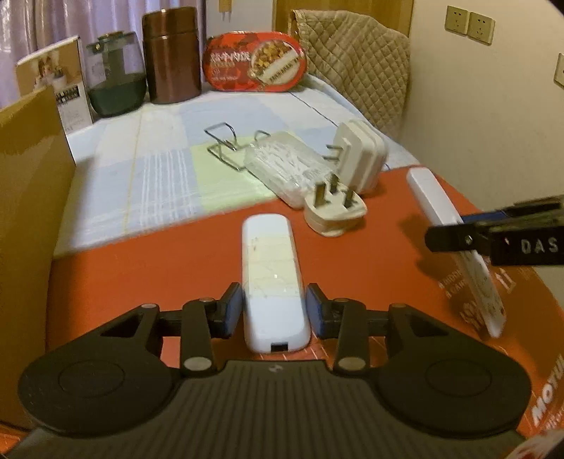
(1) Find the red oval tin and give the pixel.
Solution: <256, 62>
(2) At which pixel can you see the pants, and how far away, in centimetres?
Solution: I can't find the pants in this picture.
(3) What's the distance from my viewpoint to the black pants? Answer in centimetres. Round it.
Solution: I can't find the black pants in this picture.
